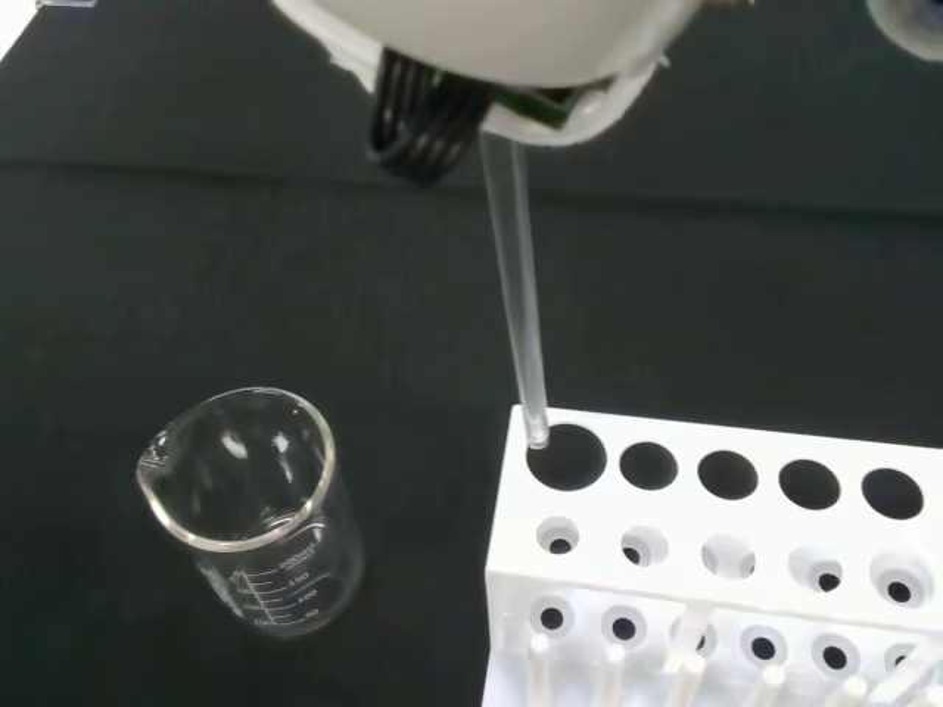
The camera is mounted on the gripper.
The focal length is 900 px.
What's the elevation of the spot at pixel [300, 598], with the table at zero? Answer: 38 mm
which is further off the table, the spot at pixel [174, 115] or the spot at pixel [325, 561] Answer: The spot at pixel [325, 561]
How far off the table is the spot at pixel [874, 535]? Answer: 88 mm
